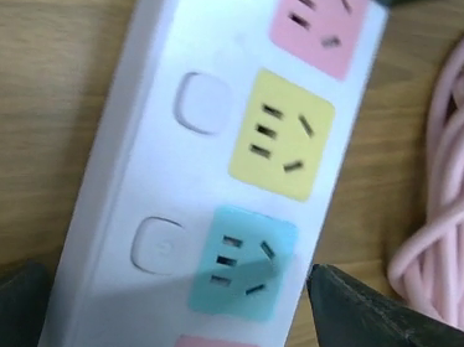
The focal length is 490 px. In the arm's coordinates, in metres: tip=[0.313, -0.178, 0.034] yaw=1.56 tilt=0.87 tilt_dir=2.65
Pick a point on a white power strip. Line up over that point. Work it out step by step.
White power strip: at (225, 184)
Going straight down, the gripper lands at: (177, 274)
Error right in the picture ~ 0.011 m
Error up in the picture ~ 0.027 m
Picture right, in the arm's axes = (cos(yaw), sin(yaw)) = (cos(1.56), sin(1.56)) = (0.011, 1.000)
Picture up, in the arm's axes = (-sin(yaw), cos(yaw)) = (-1.000, 0.011)
Move = error right * picture right + error up * picture up = 0.011 * (0.011, 1.000) + 0.027 * (-1.000, 0.011) = (-0.027, 0.011) m
Goal = tip + move = (0.313, -0.178) + (-0.027, 0.011) = (0.286, -0.167) m
Distance to move = sqrt((-0.027)**2 + 0.011**2) = 0.029 m
Lined up before moving (within 0.02 m)? 0.029 >= 0.02, so no
